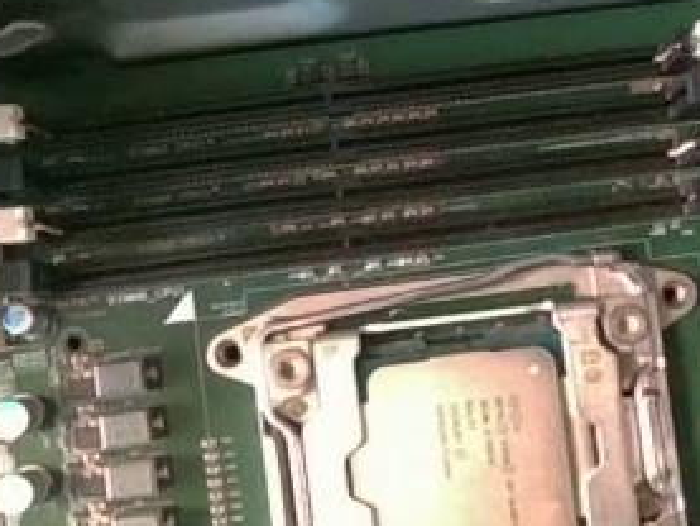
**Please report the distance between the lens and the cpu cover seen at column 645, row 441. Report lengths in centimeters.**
roughly 19.8 centimeters

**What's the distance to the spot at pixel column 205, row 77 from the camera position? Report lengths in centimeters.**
roughly 21.8 centimeters

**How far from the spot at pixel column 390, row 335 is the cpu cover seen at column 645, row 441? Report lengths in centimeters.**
roughly 5.6 centimeters

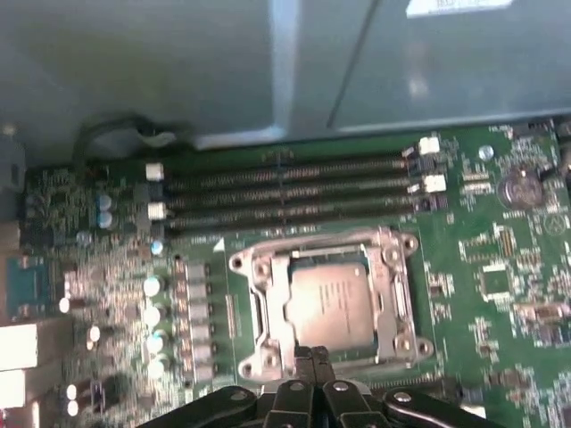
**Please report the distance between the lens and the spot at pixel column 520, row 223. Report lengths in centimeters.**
roughly 19.7 centimeters

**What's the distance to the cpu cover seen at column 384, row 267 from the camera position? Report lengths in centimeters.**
roughly 18.5 centimeters

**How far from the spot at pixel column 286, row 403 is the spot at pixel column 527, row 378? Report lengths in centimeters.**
roughly 16.4 centimeters

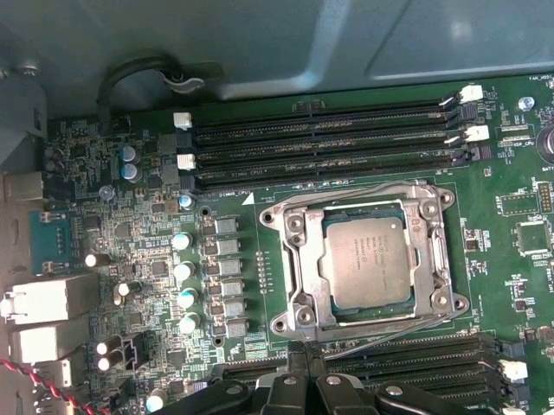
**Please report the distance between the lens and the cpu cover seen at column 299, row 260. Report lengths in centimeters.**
roughly 17.2 centimeters

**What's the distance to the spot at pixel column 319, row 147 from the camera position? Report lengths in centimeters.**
roughly 17.9 centimeters

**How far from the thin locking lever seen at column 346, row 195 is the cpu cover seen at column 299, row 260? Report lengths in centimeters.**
roughly 4.2 centimeters

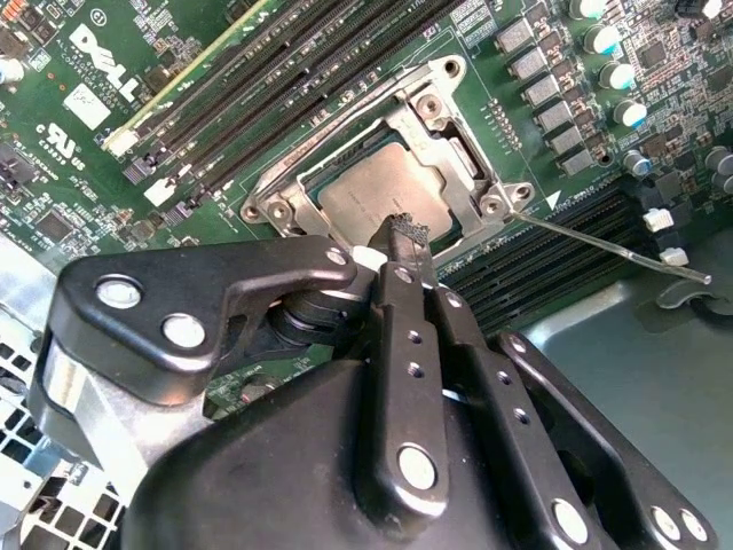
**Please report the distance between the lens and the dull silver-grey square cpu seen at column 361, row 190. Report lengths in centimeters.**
roughly 17.1 centimeters

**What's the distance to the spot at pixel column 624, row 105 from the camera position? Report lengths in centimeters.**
roughly 15.7 centimeters

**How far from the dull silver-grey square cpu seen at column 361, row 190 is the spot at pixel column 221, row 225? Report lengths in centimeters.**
roughly 6.3 centimeters

